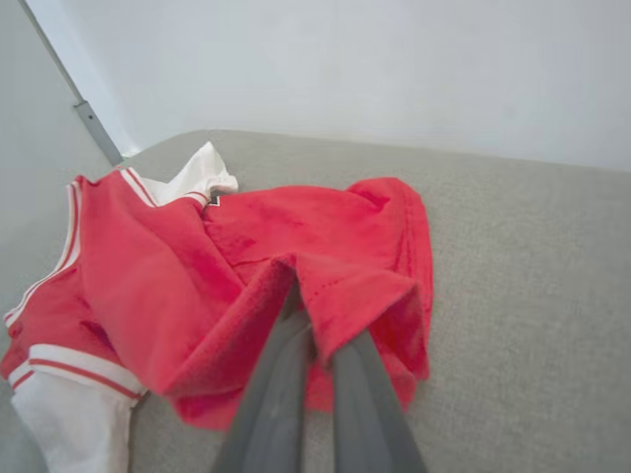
<question>Looking at this photo, what's the depth of pixel (523, 252)?</question>
<answer>It's roughly 0.225 m from the lens.</answer>
<question>Need to know if pixel (537, 186) is further from the camera than pixel (52, 247).</question>
<answer>No</answer>
<question>Can you tell how far pixel (504, 375) is from the camera?</question>
<answer>0.164 m from the camera.</answer>
<question>dist pixel (537, 186) to pixel (504, 375)?</question>
<answer>That's roughly 0.203 m.</answer>
<question>Could you check if pixel (449, 277) is closer to the camera than 0.5 m?</question>
<answer>Yes</answer>
